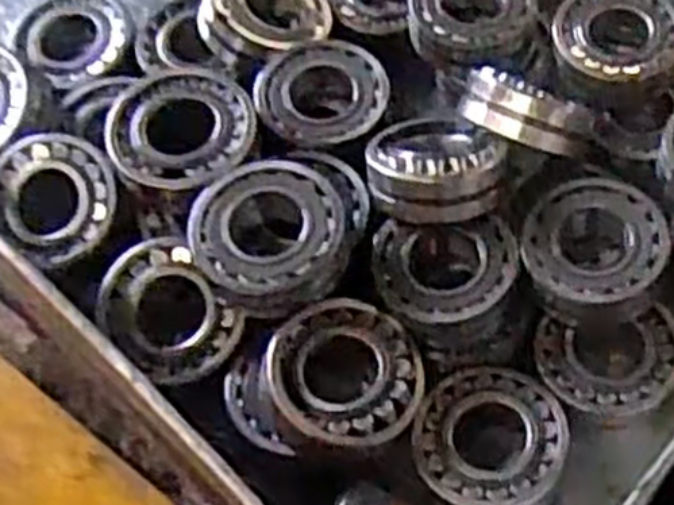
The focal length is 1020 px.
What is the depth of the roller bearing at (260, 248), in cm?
80.0
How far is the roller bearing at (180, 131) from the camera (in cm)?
83.3
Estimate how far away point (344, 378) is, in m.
0.746
